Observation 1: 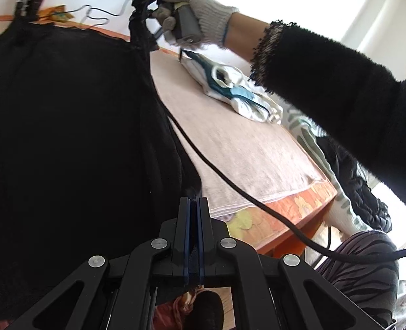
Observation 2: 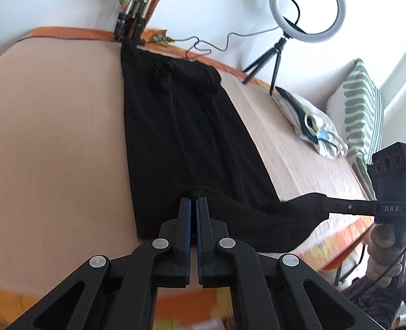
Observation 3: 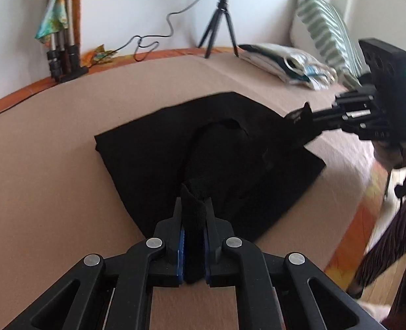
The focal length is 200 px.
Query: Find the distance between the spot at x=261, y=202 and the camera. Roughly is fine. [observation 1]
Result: The camera's distance to the spot at x=261, y=202 comes out to 26 centimetres.
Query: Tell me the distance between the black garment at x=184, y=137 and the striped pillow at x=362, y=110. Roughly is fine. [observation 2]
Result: A straight line from the black garment at x=184, y=137 to the striped pillow at x=362, y=110 would be 95 centimetres long.
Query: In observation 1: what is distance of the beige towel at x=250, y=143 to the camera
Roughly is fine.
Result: The estimated depth of the beige towel at x=250, y=143 from the camera is 38 centimetres.
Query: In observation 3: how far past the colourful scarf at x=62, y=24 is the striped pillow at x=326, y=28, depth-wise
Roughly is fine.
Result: The difference in camera distance, the striped pillow at x=326, y=28 minus the colourful scarf at x=62, y=24, is 39 centimetres.
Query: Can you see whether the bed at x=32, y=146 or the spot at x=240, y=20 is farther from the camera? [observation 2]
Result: Of the bed at x=32, y=146 and the spot at x=240, y=20, the one farther from the camera is the spot at x=240, y=20.
